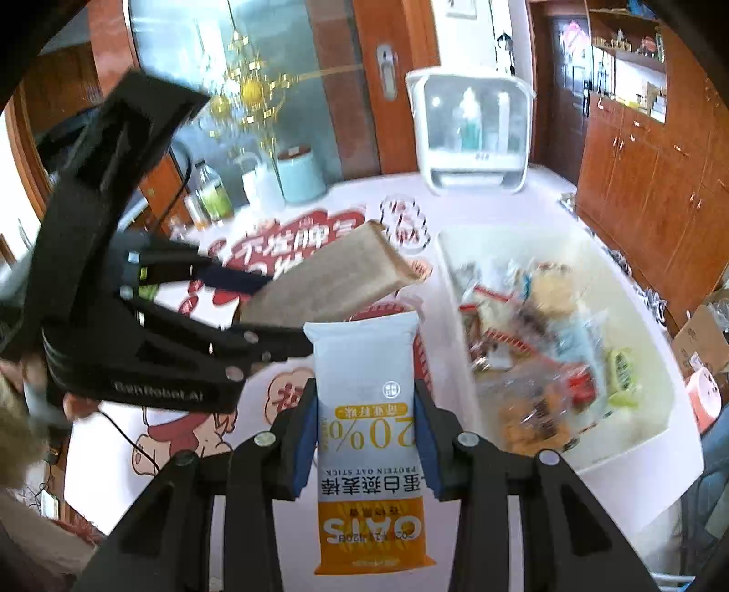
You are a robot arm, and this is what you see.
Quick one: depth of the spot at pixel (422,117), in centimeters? 45.3
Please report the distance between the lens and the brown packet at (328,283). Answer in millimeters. 150
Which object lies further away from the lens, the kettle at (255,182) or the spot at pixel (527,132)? kettle at (255,182)
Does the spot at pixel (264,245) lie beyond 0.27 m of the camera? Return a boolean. true
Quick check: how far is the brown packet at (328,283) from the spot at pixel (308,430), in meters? 0.083
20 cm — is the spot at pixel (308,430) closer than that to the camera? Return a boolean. true
